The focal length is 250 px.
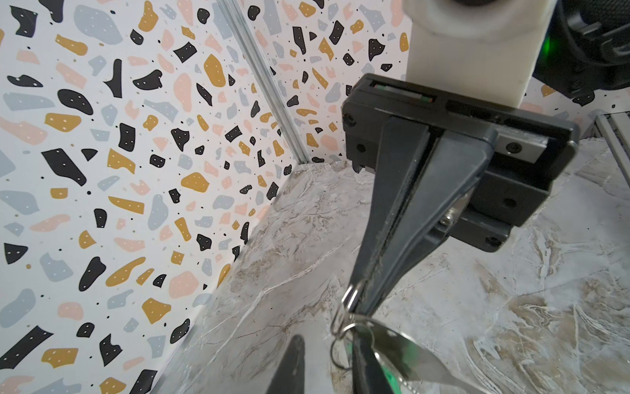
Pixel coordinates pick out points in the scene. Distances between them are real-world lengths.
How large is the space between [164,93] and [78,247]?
0.30 metres

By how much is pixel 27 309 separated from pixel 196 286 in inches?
9.98

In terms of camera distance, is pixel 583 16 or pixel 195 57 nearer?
pixel 583 16

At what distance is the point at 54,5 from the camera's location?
408 mm

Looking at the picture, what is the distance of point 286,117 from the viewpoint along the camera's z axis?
2.627 feet

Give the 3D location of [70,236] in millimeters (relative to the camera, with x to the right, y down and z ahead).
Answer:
(-379, 57, 410)

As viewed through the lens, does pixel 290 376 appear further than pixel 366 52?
No

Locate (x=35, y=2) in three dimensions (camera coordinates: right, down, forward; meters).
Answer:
(-0.399, -0.262, 0.392)

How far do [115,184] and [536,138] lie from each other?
568 mm

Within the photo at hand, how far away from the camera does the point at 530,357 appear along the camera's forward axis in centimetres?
29.0

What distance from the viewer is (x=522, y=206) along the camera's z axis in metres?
0.12

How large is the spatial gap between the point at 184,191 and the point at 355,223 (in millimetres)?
375

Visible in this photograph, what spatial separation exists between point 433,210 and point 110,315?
1.844 feet

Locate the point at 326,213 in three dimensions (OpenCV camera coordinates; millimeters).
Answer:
(28, 39, 622)

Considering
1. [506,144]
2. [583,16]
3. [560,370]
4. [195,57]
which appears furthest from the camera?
[195,57]

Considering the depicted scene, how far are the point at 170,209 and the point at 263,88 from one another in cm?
41.1

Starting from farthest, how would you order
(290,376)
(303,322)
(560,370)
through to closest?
(303,322) → (560,370) → (290,376)

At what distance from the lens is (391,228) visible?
101 mm

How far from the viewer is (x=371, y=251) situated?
9.8 cm

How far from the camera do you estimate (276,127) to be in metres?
0.80

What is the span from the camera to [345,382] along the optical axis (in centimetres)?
35.3

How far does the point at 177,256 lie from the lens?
544 millimetres

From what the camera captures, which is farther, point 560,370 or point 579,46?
point 560,370
